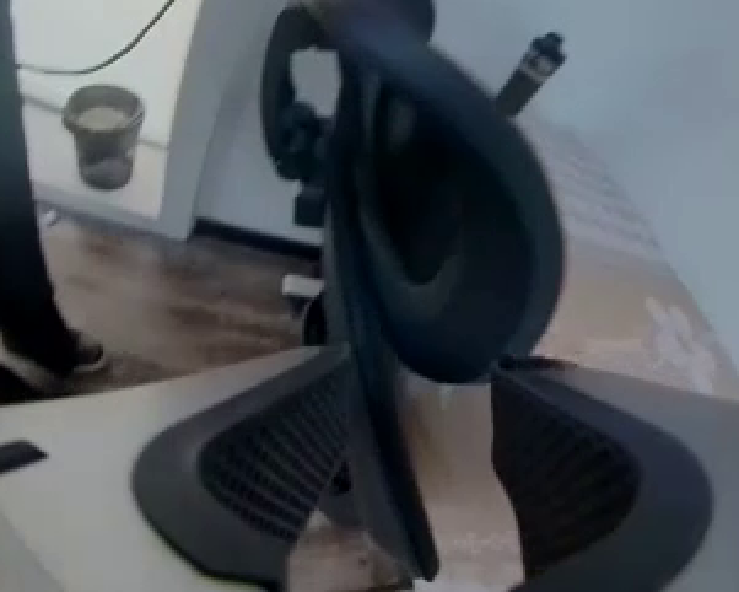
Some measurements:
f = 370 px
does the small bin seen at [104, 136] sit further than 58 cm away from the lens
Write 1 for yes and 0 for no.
1
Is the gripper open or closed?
The gripper is open, with a wide gap between its two fingers.
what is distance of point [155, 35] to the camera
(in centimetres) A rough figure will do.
93 cm
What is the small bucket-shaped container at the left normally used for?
Holding rubbish
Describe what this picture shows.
A gripper with two dark, ribbed fingers is in front of a large black curved object that looks like part of a chair, with a small bin, a wooden-looking floor and part of a person's leg and shoe in the background.
